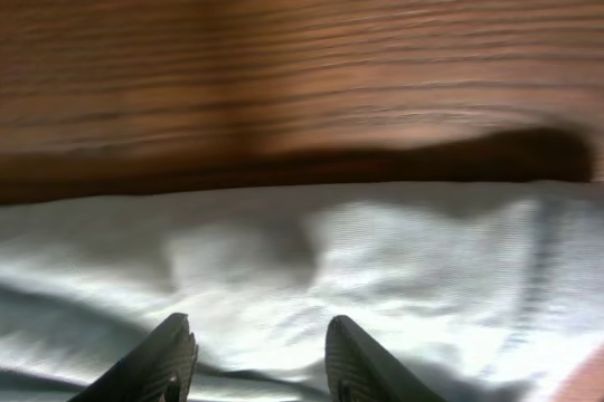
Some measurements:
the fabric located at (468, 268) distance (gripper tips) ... 2.4 inches.
